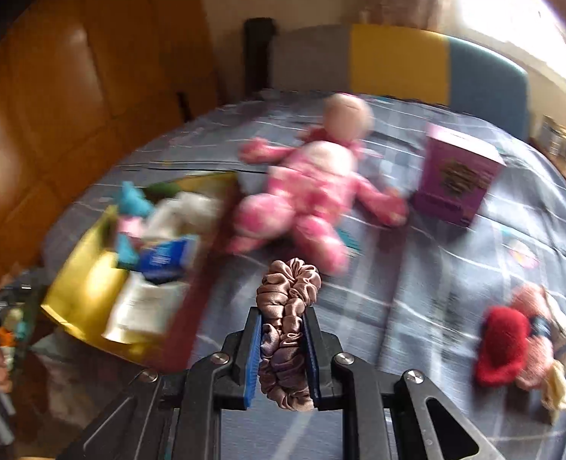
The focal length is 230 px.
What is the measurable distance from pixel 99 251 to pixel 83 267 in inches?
1.88

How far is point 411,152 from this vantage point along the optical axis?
17.83 inches

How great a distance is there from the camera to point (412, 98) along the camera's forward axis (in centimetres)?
66.0

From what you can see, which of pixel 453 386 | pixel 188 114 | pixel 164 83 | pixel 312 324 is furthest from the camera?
pixel 188 114

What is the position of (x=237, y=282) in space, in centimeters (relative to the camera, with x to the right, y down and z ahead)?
(-4.9, 5.6, 24.4)

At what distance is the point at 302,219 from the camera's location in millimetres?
235

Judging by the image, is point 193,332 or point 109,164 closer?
point 193,332

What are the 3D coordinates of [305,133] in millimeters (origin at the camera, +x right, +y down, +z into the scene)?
(37, -162, 366)

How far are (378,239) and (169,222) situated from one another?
0.286m

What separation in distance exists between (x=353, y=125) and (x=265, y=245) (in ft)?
0.658

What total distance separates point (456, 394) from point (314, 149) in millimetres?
294

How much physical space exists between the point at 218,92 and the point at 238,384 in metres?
1.563

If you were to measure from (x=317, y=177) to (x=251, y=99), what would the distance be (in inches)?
34.55

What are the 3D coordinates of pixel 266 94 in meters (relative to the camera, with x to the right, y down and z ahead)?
(-0.071, -0.602, 0.903)

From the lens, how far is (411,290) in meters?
0.201

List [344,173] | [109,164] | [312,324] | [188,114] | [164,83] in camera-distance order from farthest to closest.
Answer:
1. [188,114]
2. [164,83]
3. [109,164]
4. [344,173]
5. [312,324]

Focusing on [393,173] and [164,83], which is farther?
[164,83]

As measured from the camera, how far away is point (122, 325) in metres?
0.191

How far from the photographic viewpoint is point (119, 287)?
0.266m

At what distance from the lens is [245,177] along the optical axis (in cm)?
40.8

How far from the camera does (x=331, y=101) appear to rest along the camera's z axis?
11.41 inches

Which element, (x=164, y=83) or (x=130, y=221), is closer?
(x=130, y=221)

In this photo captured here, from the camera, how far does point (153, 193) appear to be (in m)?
0.369
